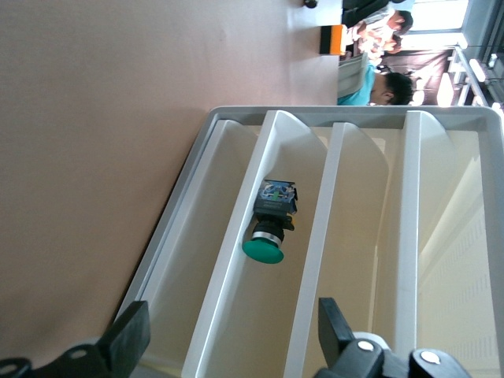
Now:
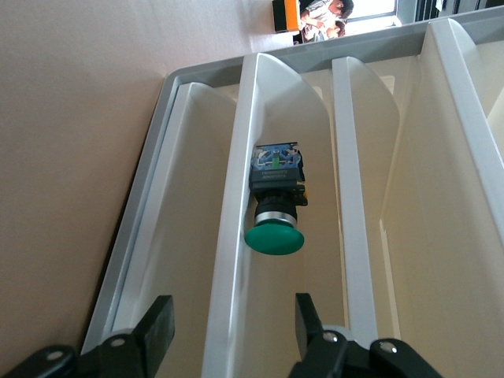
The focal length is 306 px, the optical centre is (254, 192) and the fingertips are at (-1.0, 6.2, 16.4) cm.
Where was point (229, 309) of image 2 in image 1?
[217, 298]
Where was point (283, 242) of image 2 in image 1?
[267, 256]
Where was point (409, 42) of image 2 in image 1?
[394, 120]
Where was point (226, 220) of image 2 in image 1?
[228, 234]
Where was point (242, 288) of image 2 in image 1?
[233, 282]
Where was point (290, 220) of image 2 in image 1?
[276, 240]
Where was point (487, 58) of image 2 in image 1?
[456, 140]
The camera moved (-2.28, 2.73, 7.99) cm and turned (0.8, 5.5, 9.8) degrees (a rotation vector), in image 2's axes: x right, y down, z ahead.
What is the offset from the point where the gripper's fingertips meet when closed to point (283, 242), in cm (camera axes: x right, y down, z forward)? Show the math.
Match in image 1: (267, 256)
Lens distortion: small
Without the rotation = (267, 256) rotated by (-0.8, -5.5, -9.8) degrees = (249, 260)
Disparity in x = 249 - 283 = -34 px
Pixels from centre = 249 - 254 = -5 px
Depth = (focal length * move right - pixels from centre * move ahead) / disparity = (306 * (-2.28) - (-5) * 7.99) / (-34) = (-697.68 - (-39.95)) / (-34) = -657.73 / (-34) = 19.3 cm
Right of the camera = (x - centre x) * depth / focal length = (283 - 254) * 19.3 / 306 = 1.8 cm
Down from the camera = (y - centre y) * depth / focal length = (242 - 192) * 19.3 / 306 = 3.2 cm
From the fingertips = (right, down, depth) - fingertips = (1.8, 3.2, 19.3) - (-1.0, 6.2, 16.4) = (2.8, -3.0, 2.9) cm
Would closing now pinch that exact spot? no
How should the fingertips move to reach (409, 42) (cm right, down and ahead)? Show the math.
Match in image 1: (394, 120)
Lens distortion: small
Without the rotation = (394, 120) rotated by (-0.8, -5.5, -9.8) degrees = (346, 108)
Disparity in y = 108 - 42 = 66 px
Pixels from centre = 108 - 192 = -84 px
Depth = (focal length * move down - pixels from centre * move ahead) / disparity = (306 * 2.73 - (-84) * 7.99) / 66 = (835.38 - (-671.16)) / 66 = 1506.54 / 66 = 22.8 cm
Right of the camera = (x - centre x) * depth / focal length = (409 - 254) * 22.8 / 306 = 11.5 cm
Down from the camera = (y - centre y) * depth / focal length = (42 - 192) * 22.8 / 306 = -11.2 cm
From the fingertips = (right, down, depth) - fingertips = (11.5, -11.2, 22.8) - (-1.0, 6.2, 16.4) = (12.5, -17.4, 6.4) cm
Would closing now pinch that exact spot? no
